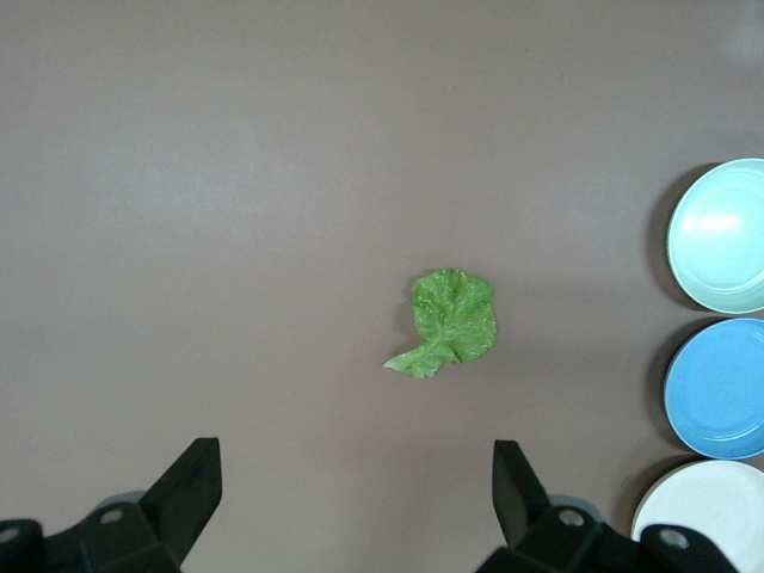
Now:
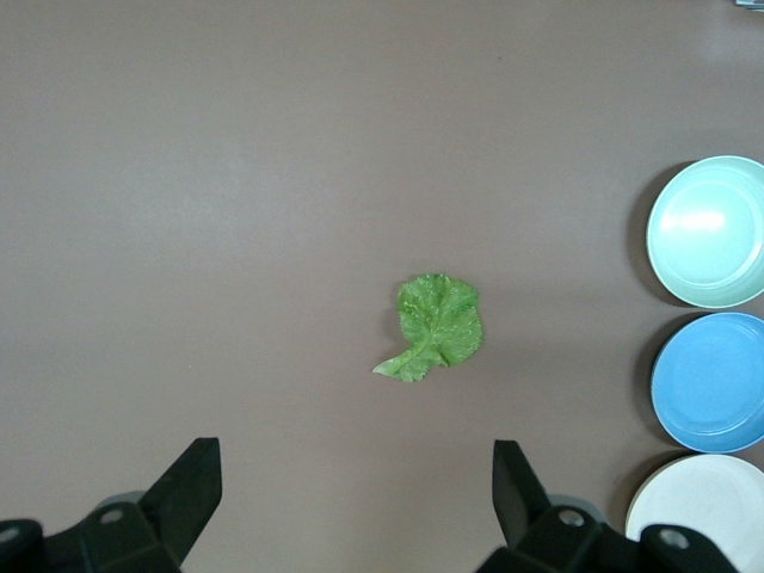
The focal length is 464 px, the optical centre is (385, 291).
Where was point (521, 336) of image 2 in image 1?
[535, 334]
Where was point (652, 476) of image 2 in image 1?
[661, 480]
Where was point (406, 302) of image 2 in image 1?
[420, 297]
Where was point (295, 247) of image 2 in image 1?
[309, 237]
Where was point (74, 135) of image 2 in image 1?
[84, 113]
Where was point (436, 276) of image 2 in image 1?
[452, 271]
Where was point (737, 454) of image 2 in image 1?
[747, 460]
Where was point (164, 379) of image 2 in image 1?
[170, 367]
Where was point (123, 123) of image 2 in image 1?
[135, 102]
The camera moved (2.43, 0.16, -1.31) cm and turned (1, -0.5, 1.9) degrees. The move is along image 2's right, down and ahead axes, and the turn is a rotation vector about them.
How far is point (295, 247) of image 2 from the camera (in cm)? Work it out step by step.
In image 1: (309, 237)
Lens distortion: small
Corrected for the turn = (309, 237) rotated by (-1, 0.5, -1.9) degrees = (312, 248)
Disparity in x = 312 − 295 = 17 px
Pixels from centre = 312 − 385 = -73 px
Depth = (focal length × move right − pixels from centre × move ahead) ÷ disparity = (464 × 2.43 − (-73) × (-1.31)) ÷ 17 = (1127.52 − 95.63) ÷ 17 = 1031.89 ÷ 17 = 60.7 cm
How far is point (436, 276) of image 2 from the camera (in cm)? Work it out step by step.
In image 1: (452, 271)
Lens distortion: small
Corrected for the turn = (452, 271) rotated by (-1, 0.5, -1.9) degrees = (456, 277)
Disparity in x = 456 − 436 = 20 px
Pixels from centre = 456 − 385 = 71 px
Depth = (focal length × move right − pixels from centre × move ahead) ÷ disparity = (464 × 2.43 − 71 × (-1.31)) ÷ 20 = (1127.52 − (-93.01)) ÷ 20 = 1220.53 ÷ 20 = 61.0 cm
